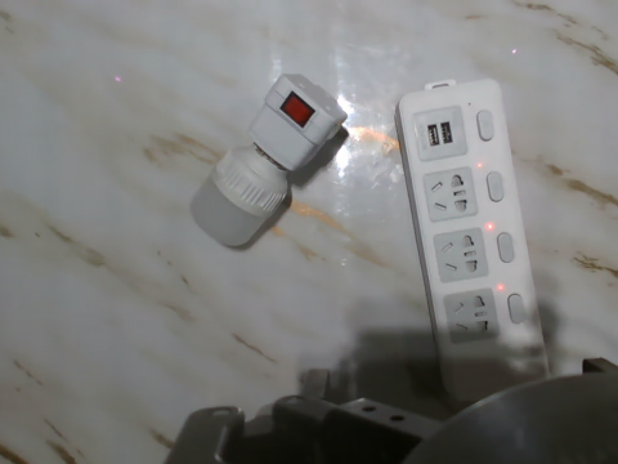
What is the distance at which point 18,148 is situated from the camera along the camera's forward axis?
1.450 feet

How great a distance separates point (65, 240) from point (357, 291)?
217mm

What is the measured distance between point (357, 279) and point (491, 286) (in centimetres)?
9.6

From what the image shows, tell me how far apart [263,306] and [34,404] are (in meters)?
0.183

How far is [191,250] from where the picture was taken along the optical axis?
43.4 cm

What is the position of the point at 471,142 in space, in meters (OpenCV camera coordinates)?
(0.110, -0.061, 0.388)

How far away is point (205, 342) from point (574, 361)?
27.1 cm

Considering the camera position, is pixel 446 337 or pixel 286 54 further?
pixel 286 54

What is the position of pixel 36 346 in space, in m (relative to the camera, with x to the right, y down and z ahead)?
(-0.199, 0.084, 0.444)

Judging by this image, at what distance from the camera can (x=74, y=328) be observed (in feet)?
1.449

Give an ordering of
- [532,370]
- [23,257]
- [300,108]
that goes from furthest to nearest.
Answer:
[23,257] → [532,370] → [300,108]

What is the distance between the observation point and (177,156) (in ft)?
1.424

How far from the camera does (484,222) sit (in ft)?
1.272

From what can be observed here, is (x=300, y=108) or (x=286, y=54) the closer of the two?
(x=300, y=108)

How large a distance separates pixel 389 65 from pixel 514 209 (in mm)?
137

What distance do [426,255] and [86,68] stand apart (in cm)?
27.9

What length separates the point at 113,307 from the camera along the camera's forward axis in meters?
0.439

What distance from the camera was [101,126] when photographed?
0.437m

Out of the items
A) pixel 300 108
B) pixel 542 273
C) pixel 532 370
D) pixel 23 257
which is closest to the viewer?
pixel 300 108

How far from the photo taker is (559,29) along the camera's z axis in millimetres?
411

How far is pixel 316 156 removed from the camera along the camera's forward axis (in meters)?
0.426

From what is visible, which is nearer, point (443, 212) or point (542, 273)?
point (443, 212)

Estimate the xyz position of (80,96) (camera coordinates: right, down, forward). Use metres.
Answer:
(-0.165, -0.099, 0.438)
